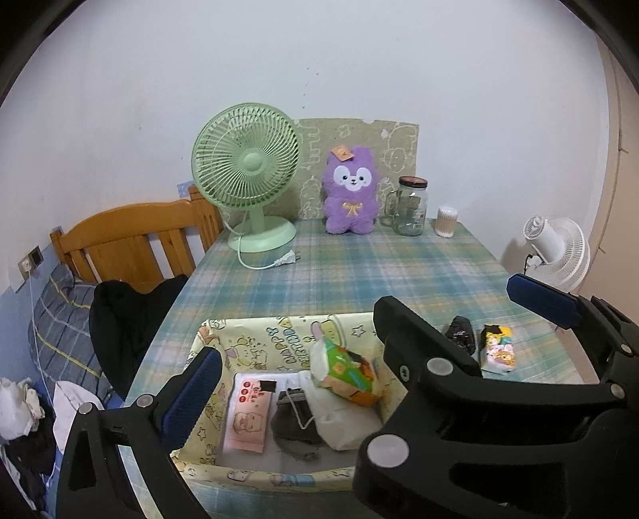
Distance of the green-orange tissue pack seen at column 347, row 373 relative to the purple plush seen at column 351, row 192 (centimeters)? Around 44 cm.
Estimate the distance between the camera and the purple plush seen at column 351, row 192. I need it in centimeters. Around 54 cm.
How much farther into the scene does the swab tub seen at column 445, row 222 lie than the pink wipes pack seen at column 247, row 415 (centimeters)? Around 34 cm.
Depth estimate for the dark pouch seen at column 291, row 419, please. I need it in centimeters. Around 21 cm.
When you look at this picture and think about how far things are from the camera, which would you say is nearer, the white soft pack seen at column 343, row 423 or the pale cartoon-print fabric basket seen at column 279, row 321? The white soft pack.
The green fan seen at column 247, row 176: more than 60 cm from the lens or not? No.
Measure the wooden headboard seen at column 131, row 240 to the white soft pack seen at column 343, row 423, straight line. I need it in centimeters. Around 86 cm.
